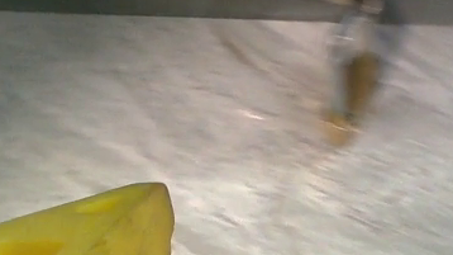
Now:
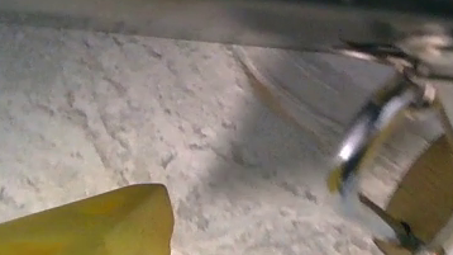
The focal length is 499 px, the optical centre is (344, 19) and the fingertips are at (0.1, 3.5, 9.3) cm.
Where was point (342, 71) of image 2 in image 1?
[282, 32]
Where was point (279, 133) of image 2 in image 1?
[247, 75]
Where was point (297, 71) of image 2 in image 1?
[255, 33]
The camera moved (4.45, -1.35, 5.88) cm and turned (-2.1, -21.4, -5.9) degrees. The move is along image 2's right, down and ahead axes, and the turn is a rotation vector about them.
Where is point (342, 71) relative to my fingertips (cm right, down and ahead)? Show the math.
Match in image 1: (282, 32)
Lens distortion: small
With the camera's turn undone = (282, 32) rotated by (2.1, 21.4, 5.9) degrees = (471, 17)
Disparity in x = 471 - 342 = 129 px
Pixels from centre = 471 - 344 = 127 px
Depth = (focal length · move right - pixels from centre · move ahead) / disparity = (499 · 4.45 - 127 · 5.88) / 129 = (2220.55 - 746.76) / 129 = 1473.79 / 129 = 11.4 cm
Right of the camera = (x - centre x) · depth / focal length = (342 - 344) · 11.4 / 499 = 0.0 cm
Down from the camera = (y - centre y) · depth / focal length = (71 - 19) · 11.4 / 499 = 1.2 cm
From the fingertips = (right, down, depth) - fingertips = (0.0, 1.2, 11.4) - (0.1, 3.5, 9.3) = (-0.1, -2.3, 2.1) cm
Between the fingers? no
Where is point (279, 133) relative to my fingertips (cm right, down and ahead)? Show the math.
Match in image 1: (247, 75)
Lens distortion: small
With the camera's turn undone = (247, 75) rotated by (2.1, 21.4, 5.9) degrees = (431, 56)
Disparity in x = 431 - 279 = 152 px
Pixels from centre = 431 - 344 = 87 px
Depth = (focal length · move right - pixels from centre · move ahead) / disparity = (499 · 4.45 - 87 · 5.88) / 152 = (2220.55 - 511.56) / 152 = 1708.99 / 152 = 11.2 cm
Right of the camera = (x - centre x) · depth / focal length = (279 - 344) · 11.2 / 499 = -1.5 cm
Down from the camera = (y - centre y) · depth / focal length = (133 - 19) · 11.2 / 499 = 2.6 cm
From the fingertips = (right, down, depth) - fingertips = (-1.5, 2.6, 11.2) - (0.1, 3.5, 9.3) = (-1.6, -0.9, 1.9) cm
Between the fingers? no
